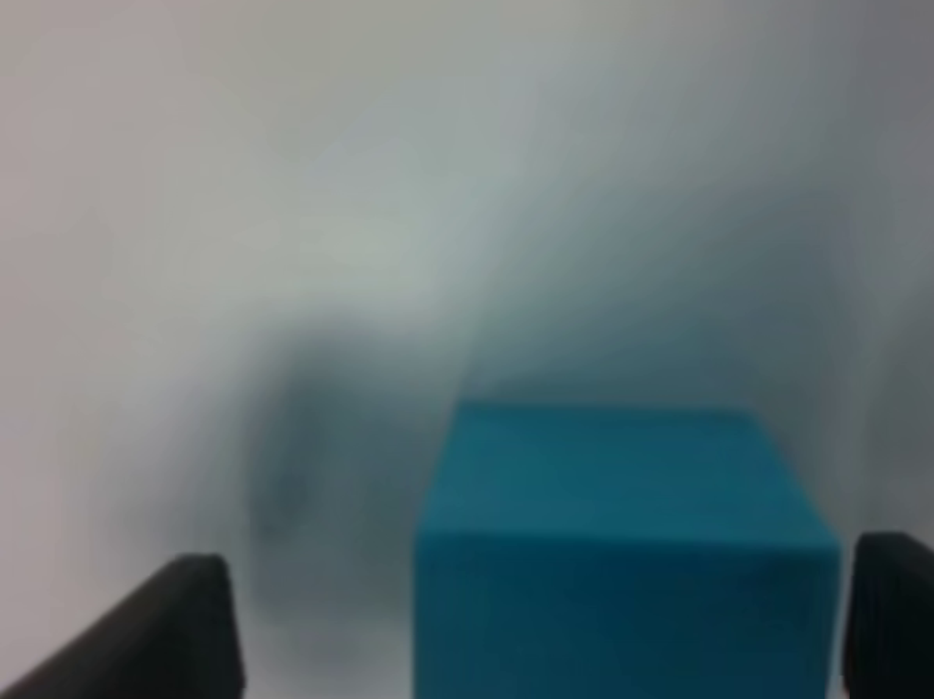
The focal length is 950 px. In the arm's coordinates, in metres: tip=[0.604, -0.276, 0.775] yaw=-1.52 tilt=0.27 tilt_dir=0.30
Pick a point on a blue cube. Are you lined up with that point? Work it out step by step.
Blue cube: at (625, 568)
Where the gripper would land: (522, 589)
Error right in the picture ≈ 0.011 m
Error up in the picture ≈ 0.010 m
Picture right, in the arm's axes = (cos(yaw), sin(yaw)) = (cos(-1.52), sin(-1.52)) = (0.051, -0.999)
Picture up, in the arm's axes = (-sin(yaw), cos(yaw)) = (0.999, 0.051)
Move = error right × picture right + error up × picture up = 0.011 × (0.051, -0.999) + 0.010 × (0.999, 0.051) = (0.011, -0.010) m
New position = tip + move = (0.604, -0.276) + (0.011, -0.010) = (0.615, -0.286) m
Length of the move = √(0.011² + (-0.010)²) = 0.015 m
Lined up (within 0.02 m)? 0.015 < 0.02, so yes
